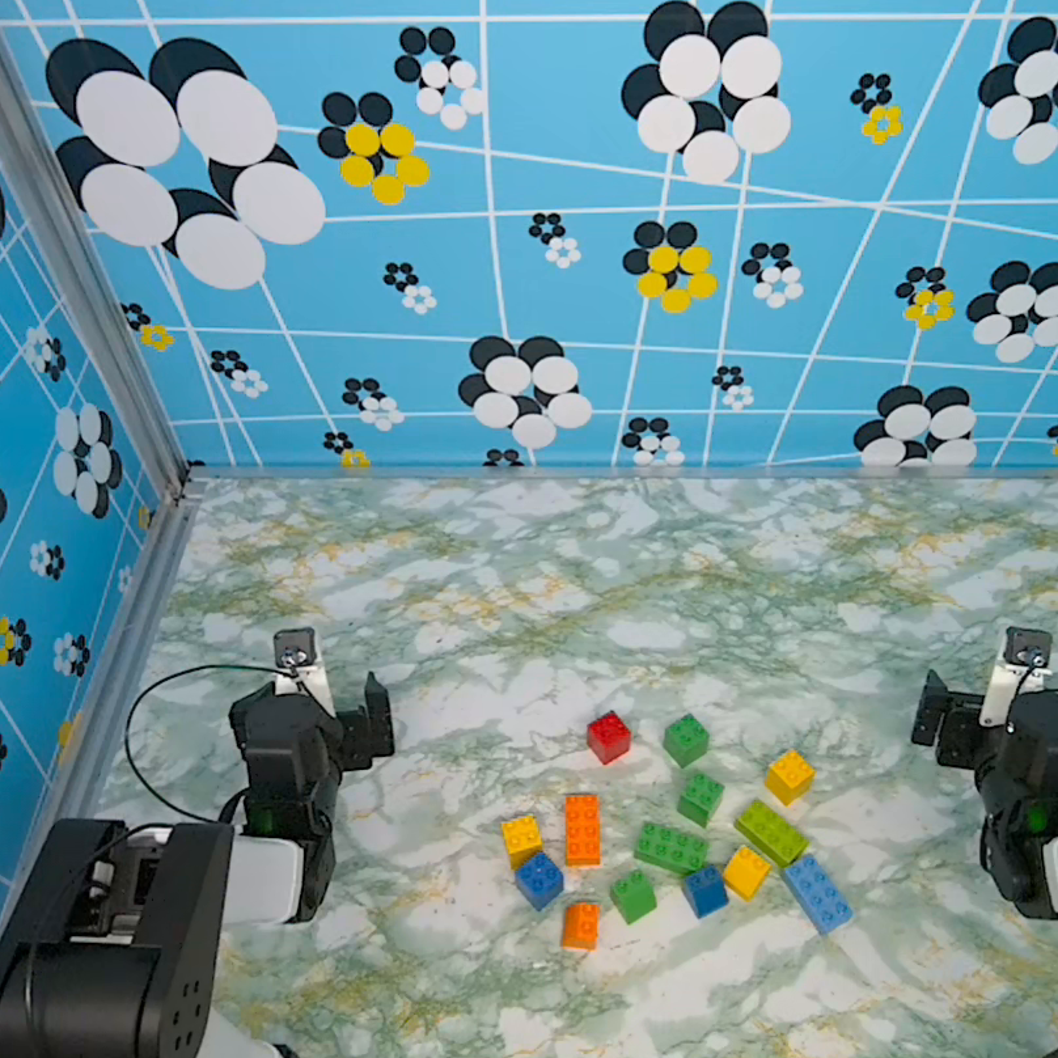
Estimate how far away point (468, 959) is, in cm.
85.6
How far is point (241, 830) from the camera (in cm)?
74.8
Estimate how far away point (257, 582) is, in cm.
112.4
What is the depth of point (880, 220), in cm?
100.7
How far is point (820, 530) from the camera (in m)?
1.169
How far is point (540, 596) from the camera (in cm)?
110.4
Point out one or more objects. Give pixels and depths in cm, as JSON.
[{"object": "green long lego brick", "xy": [663, 846], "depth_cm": 90.1}, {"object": "orange long lego brick", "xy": [580, 813], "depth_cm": 92.3}, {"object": "small blue lego brick", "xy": [706, 893], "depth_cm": 87.8}, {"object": "small orange lego brick", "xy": [580, 929], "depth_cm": 84.7}, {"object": "yellow lego brick", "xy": [523, 839], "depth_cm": 88.4}, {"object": "yellow lego brick", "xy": [747, 872], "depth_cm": 88.1}]
